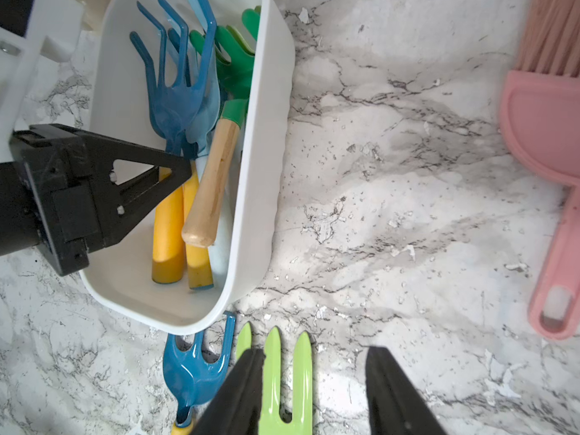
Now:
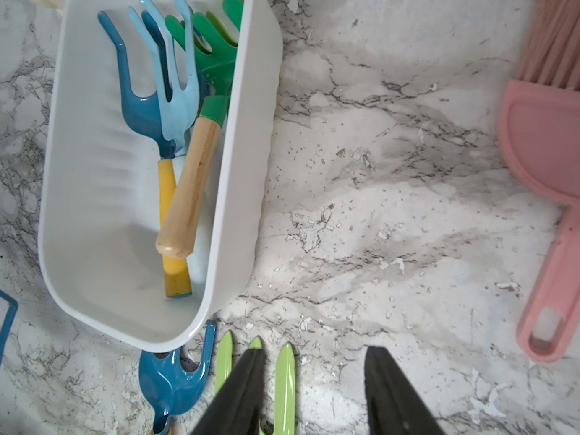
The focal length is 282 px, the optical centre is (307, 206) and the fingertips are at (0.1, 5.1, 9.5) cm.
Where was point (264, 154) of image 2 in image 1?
[279, 152]
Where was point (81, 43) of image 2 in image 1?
[114, 60]
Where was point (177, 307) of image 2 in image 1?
[200, 297]
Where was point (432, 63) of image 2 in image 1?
[434, 60]
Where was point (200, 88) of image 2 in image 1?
[220, 93]
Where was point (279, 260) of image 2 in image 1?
[294, 252]
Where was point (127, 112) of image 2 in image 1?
[154, 117]
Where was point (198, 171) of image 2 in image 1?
[220, 167]
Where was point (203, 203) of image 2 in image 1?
[224, 198]
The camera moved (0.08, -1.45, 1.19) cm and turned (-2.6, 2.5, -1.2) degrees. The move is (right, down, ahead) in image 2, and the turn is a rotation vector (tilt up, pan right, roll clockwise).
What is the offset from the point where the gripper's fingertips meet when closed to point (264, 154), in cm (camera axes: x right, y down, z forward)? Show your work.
In image 1: (279, 152)
Lens distortion: small
With the camera's turn undone = (279, 152) rotated by (2.6, -2.5, 1.2) degrees = (267, 138)
Shift in y = 138 - 154 = -16 px
Pixels from centre = 138 - 206 = -68 px
Depth = (focal length * move down - pixels from centre * move ahead) / shift = (282 * (-1.45) - (-68) * 1.19) / (-16) = (-408.9 - (-80.92)) / (-16) = -327.98 / (-16) = 20.5 cm
Right of the camera ~ -3.1 cm
Down from the camera ~ -3.6 cm
From the fingertips = (right, down, depth) - fingertips = (-3.1, -3.6, 20.5) - (0.1, 5.1, 9.5) = (-3.2, -8.7, 11.0) cm
Would the fingertips close on that exact spot? no
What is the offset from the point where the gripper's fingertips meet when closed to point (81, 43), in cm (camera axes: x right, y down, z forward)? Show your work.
In image 1: (114, 60)
Lens distortion: small, but non-square pixels can throw off triangulation
Estimated depth ~ 21.4 cm
Right of the camera ~ -17.2 cm
Down from the camera ~ -11.6 cm
From the fingertips = (right, down, depth) - fingertips = (-17.2, -11.6, 21.4) - (0.1, 5.1, 9.5) = (-17.3, -16.7, 11.9) cm
Would the fingertips close on that exact spot? no
